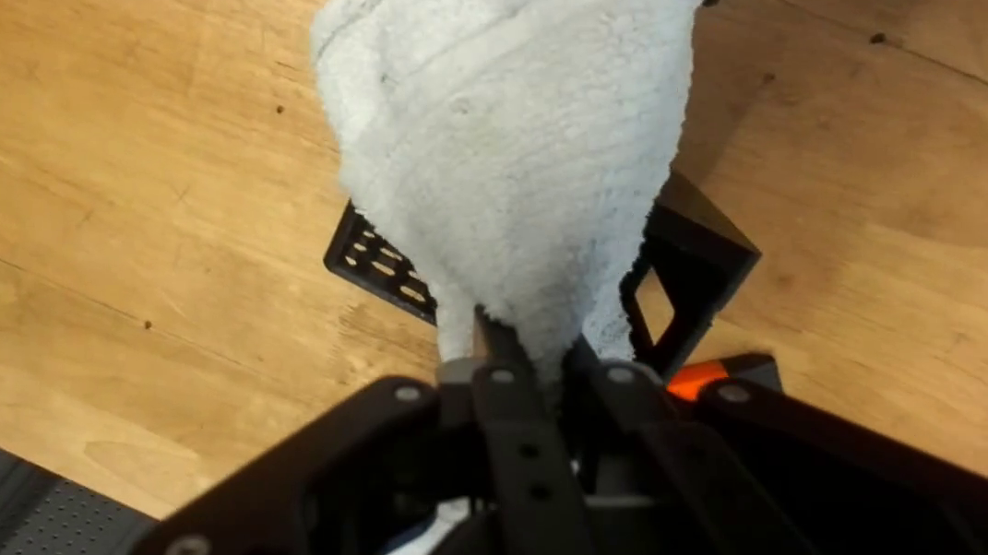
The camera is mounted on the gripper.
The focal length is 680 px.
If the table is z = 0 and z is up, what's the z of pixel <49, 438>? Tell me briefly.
It's 0 mm up.

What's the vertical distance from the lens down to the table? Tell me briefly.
The camera is at 365 mm.

